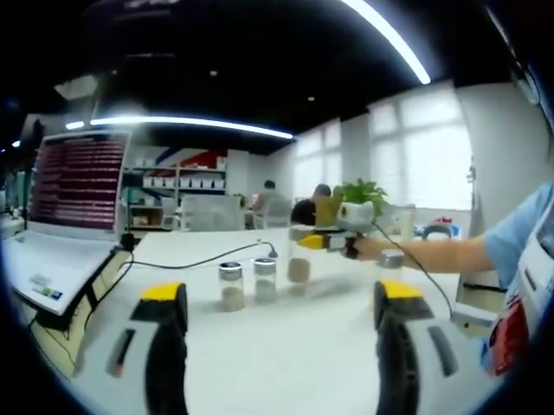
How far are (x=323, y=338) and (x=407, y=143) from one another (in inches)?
110.69

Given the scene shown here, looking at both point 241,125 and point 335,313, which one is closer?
point 335,313

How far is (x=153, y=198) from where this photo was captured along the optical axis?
13.447 ft

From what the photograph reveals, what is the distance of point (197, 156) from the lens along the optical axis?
189.41 inches

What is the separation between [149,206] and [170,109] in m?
2.678

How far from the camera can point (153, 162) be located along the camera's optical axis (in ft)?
13.509

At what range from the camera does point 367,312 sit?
0.935 ft

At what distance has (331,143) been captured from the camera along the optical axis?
3.500 m

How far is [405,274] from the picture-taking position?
1.440ft

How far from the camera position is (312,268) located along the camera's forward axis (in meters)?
0.559

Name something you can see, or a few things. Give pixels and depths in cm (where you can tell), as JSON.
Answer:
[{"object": "potted plant", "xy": [362, 190], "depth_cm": 108.5}, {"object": "laptop", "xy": [64, 215]}, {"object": "table", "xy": [286, 354], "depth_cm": 19.1}, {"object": "seasoning bottle", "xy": [298, 267], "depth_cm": 38.6}]

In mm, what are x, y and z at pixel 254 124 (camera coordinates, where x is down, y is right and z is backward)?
(-2003, -673, -4166)

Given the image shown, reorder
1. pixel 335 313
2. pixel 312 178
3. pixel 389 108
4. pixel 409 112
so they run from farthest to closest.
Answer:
pixel 312 178
pixel 389 108
pixel 409 112
pixel 335 313

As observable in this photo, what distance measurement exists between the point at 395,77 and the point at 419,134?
1.052 metres

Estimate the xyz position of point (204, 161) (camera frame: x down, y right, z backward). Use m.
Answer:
(-1.301, -2.285, -4.899)

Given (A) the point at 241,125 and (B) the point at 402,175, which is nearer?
(B) the point at 402,175

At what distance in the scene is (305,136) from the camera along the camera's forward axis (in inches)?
167.74

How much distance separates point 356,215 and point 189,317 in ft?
1.341
